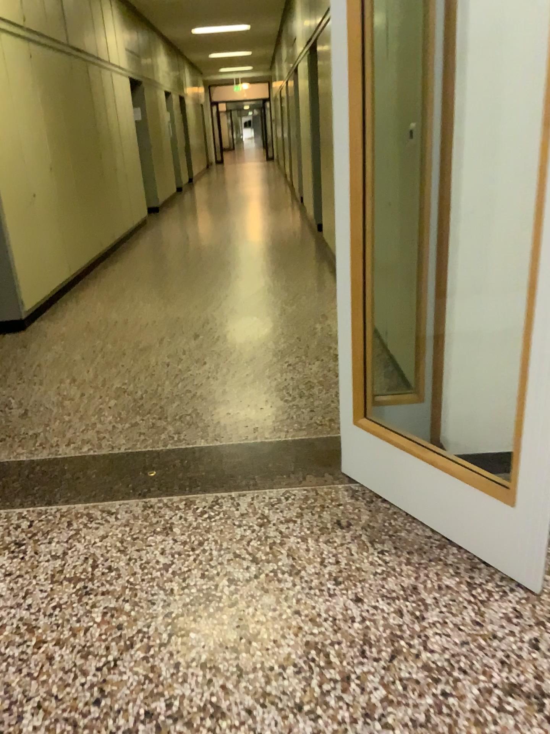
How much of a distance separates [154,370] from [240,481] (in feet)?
4.89

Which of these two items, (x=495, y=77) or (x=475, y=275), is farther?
(x=475, y=275)

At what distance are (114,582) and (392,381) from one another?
170 centimetres

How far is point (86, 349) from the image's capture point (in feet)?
14.2

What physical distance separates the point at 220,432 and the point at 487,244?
151 cm

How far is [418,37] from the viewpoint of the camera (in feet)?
9.18

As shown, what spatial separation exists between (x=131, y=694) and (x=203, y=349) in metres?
2.71

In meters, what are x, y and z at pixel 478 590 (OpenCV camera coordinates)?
(0.63, 0.72, 1.89)

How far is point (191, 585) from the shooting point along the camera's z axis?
201cm

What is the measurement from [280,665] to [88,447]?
1.62m

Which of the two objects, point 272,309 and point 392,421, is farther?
point 272,309

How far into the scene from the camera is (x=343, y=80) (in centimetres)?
202

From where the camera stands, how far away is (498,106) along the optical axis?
2.03 meters

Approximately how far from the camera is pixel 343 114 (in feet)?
6.71

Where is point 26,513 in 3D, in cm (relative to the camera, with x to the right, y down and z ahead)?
(-99, 62, 245)

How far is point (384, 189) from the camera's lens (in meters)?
3.22

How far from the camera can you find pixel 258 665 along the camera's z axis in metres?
1.69

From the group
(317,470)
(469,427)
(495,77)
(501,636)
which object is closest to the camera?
(501,636)

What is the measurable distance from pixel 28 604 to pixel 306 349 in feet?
8.03

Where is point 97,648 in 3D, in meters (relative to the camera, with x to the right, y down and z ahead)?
(-0.51, 0.84, 1.78)

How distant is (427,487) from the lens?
2.15m

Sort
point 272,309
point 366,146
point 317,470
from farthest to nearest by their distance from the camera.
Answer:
point 272,309
point 317,470
point 366,146
